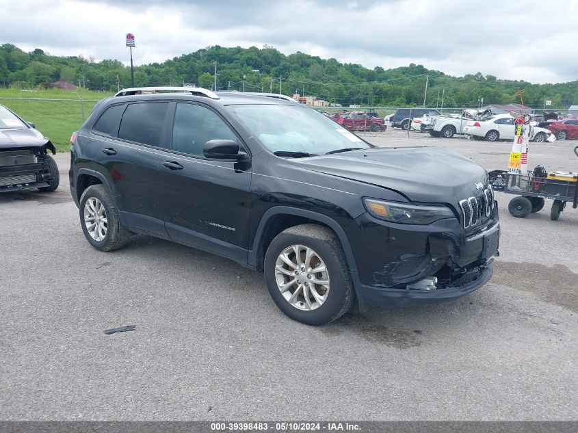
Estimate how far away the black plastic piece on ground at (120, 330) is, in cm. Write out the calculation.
Edge pixels: (104, 332), (136, 326)
Actual size ≈ 25.3 cm
Size in the image = √((136 − 104)² + (332 − 326)²) = 33 px
Focal length ≈ 490 px
Depth = focal length × actual size ÷ size in the image = 490 × 25.3 ÷ 33 = 375.7 cm
